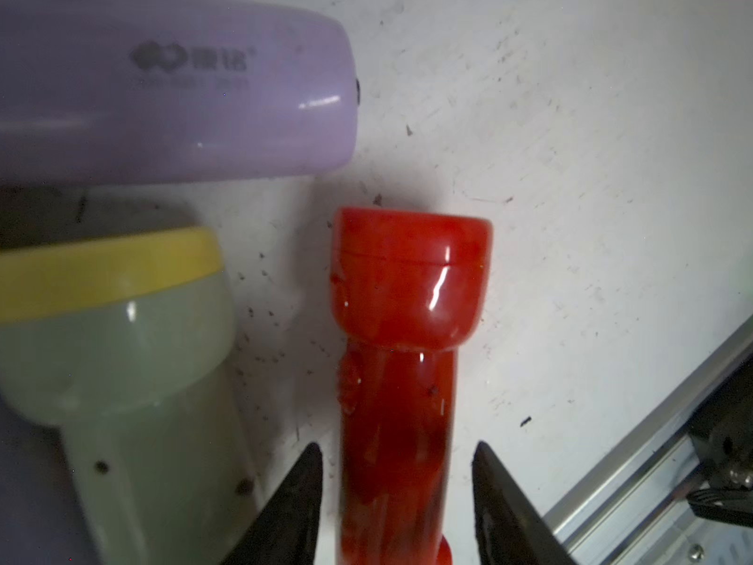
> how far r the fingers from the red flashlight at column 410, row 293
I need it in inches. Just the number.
2.1
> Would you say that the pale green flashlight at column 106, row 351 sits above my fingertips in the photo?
yes
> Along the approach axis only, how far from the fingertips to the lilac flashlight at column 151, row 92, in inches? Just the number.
0.3
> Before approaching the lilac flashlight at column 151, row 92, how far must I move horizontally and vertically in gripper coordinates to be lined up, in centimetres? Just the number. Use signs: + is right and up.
[-4.7, 9.0]
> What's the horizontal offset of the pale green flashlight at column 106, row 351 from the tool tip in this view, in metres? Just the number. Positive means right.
-0.055
